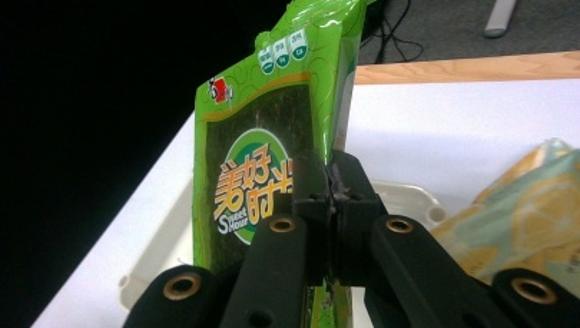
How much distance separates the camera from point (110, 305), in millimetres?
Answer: Roughly 404 mm from the viewpoint.
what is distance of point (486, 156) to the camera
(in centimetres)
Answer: Point (486, 156) sits about 28.9 cm away.
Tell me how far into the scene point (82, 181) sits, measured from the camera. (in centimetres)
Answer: About 95.7 cm from the camera.
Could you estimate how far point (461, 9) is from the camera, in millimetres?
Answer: The depth is 1385 mm.
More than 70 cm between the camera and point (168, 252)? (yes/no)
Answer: no
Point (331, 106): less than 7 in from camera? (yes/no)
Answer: yes
